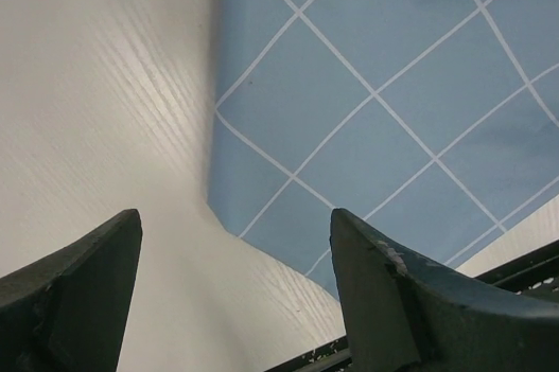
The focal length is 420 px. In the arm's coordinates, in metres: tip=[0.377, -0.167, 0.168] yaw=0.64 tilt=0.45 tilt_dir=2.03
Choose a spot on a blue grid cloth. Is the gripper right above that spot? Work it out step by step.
Blue grid cloth: at (395, 80)
Where the gripper would land: (216, 102)
Gap right in the picture ≈ 0.126 m
Gap up in the picture ≈ 0.011 m
Picture right, in the arm's axes = (cos(yaw), sin(yaw)) = (cos(0.64), sin(0.64)) = (0.802, 0.597)
Picture up, in the arm's axes = (-sin(yaw), cos(yaw)) = (-0.597, 0.802)
Move = gap right * picture right + gap up * picture up = 0.126 * (0.802, 0.597) + 0.011 * (-0.597, 0.802) = (0.094, 0.084) m
Target = tip + move = (0.377, -0.167) + (0.094, 0.084) = (0.471, -0.083) m
Distance to move = sqrt(0.094^2 + 0.084^2) = 0.126 m
Lined up (within 0.02 m)? 0.126 >= 0.02, so no
